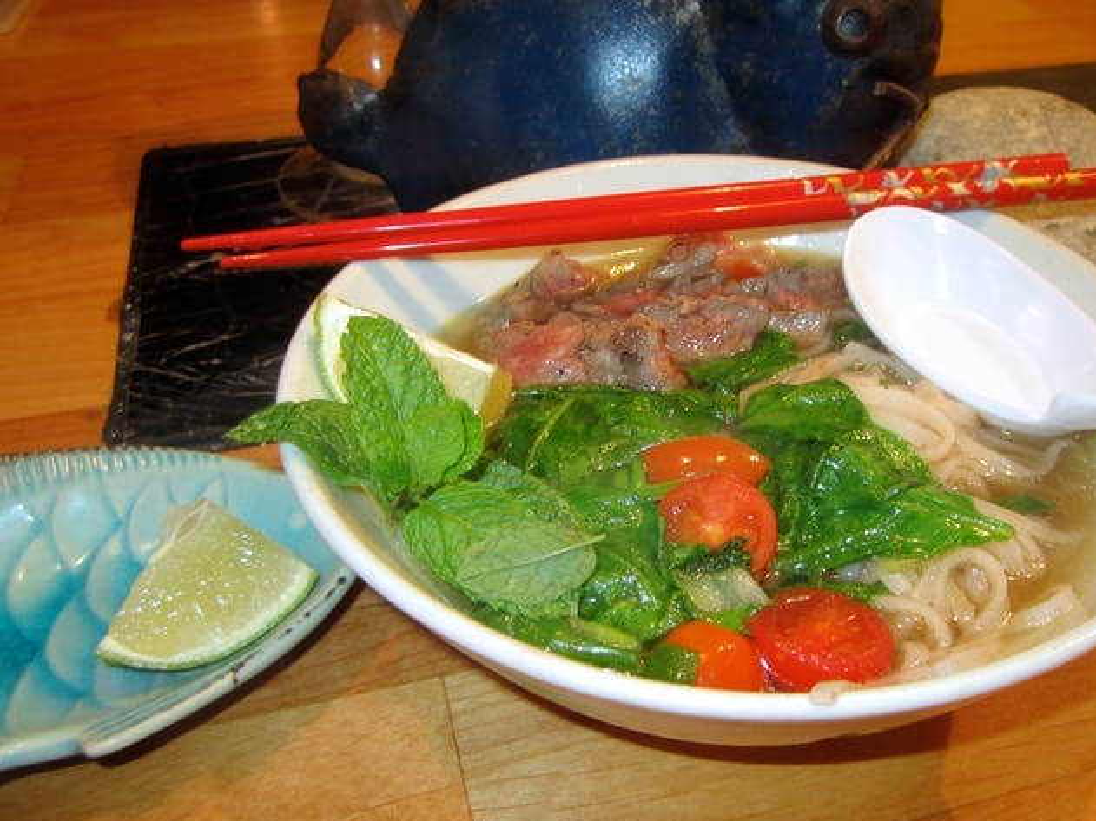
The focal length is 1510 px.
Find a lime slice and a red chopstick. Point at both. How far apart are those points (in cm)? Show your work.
Lime slice: pixel (204, 592), depth ≈ 33.8 cm
Red chopstick: pixel (690, 210), depth ≈ 36.7 cm
Gap across the image ≈ 14.2 cm
Depth gap = 36.7 - 33.8 = 2.9 cm
Distance = √(gap across the image² + depth gap²) = √(14.2² + 2.9²) = 14.5 cm
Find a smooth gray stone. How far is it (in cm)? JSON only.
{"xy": [1093, 229], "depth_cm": 49.6}
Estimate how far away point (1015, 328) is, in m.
0.372
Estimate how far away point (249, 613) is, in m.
0.337
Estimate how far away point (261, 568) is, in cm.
34.4
